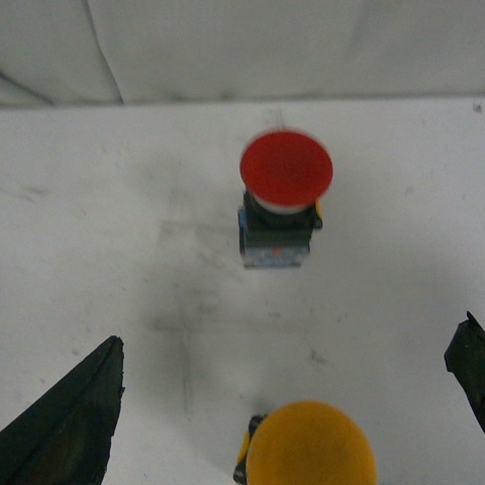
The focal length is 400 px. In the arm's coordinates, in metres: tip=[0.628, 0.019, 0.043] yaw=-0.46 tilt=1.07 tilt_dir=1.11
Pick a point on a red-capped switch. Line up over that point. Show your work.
Red-capped switch: pixel (285, 202)
Spot straight below the gripper: (252, 409)
Error right in the picture ~ 0.010 m
Error up in the picture ~ 0.064 m
Picture right, in the arm's axes = (cos(yaw), sin(yaw)) = (cos(-0.46), sin(-0.46)) = (0.896, -0.444)
Picture up, in the arm's axes = (-sin(yaw), cos(yaw)) = (0.444, 0.896)
Move = error right * picture right + error up * picture up = 0.010 * (0.896, -0.444) + 0.064 * (0.444, 0.896) = (0.037, 0.053) m
New position = tip + move = (0.628, 0.019) + (0.037, 0.053) = (0.665, 0.072) m
Length of the move = sqrt(0.037**2 + 0.053**2) = 0.065 m
Already lined up (within 0.02 m)? 0.065 >= 0.02, so no
